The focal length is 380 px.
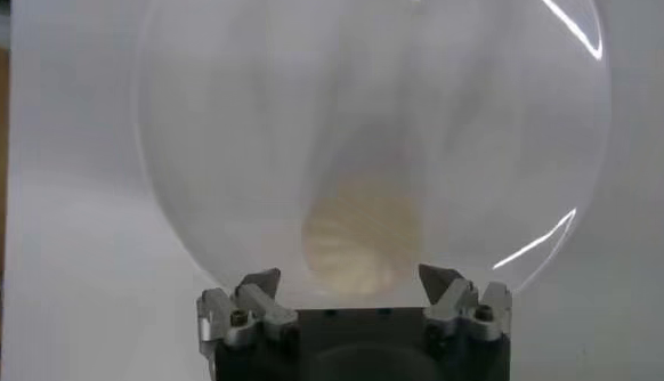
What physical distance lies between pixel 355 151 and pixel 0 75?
3.559ft

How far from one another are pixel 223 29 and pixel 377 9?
10.5 cm

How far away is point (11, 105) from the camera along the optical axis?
256 millimetres

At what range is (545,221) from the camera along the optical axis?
27.5 cm

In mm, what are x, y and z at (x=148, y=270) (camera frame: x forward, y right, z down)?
(270, -131, 58)

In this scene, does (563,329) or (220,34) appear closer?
(220,34)

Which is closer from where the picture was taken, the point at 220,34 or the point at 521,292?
the point at 220,34

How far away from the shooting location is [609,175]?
0.942ft

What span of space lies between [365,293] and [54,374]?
23.3cm

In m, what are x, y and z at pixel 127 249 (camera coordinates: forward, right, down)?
(0.268, -0.145, 0.042)

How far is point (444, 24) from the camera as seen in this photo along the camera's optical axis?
0.864 ft

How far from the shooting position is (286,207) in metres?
0.272

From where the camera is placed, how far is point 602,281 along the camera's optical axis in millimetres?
296

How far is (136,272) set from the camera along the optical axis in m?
0.270

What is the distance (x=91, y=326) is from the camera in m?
0.271

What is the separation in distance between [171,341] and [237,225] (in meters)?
0.100

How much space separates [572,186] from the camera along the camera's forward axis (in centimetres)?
27.0

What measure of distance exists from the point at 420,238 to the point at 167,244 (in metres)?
0.184

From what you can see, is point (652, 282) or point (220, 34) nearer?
point (220, 34)

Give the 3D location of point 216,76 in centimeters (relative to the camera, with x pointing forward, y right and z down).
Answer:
(25.4, -7.7, -7.6)

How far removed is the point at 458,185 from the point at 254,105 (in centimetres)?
15.8
